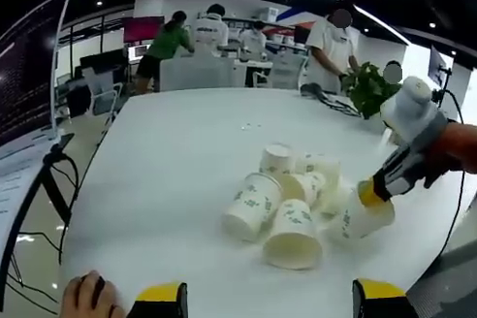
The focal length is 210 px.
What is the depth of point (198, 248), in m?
0.275
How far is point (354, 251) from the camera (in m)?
0.307
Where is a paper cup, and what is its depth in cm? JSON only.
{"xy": [293, 247], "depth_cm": 26.0}
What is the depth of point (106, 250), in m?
0.232
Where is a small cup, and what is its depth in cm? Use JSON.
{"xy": [303, 188], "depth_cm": 31.0}
